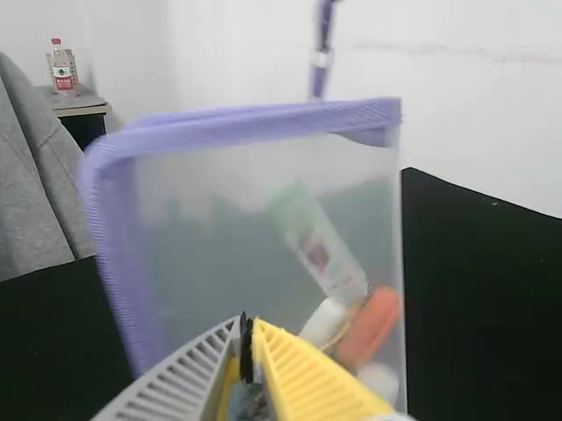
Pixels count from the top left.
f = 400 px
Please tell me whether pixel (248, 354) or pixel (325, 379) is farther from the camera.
Pixel (248, 354)
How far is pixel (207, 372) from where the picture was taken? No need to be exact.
92 millimeters
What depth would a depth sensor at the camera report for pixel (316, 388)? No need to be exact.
89 millimeters
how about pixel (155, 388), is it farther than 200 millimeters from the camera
No
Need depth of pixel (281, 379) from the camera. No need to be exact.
93 millimeters
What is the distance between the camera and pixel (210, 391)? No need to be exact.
86 millimeters
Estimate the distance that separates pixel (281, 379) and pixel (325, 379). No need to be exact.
10 millimeters
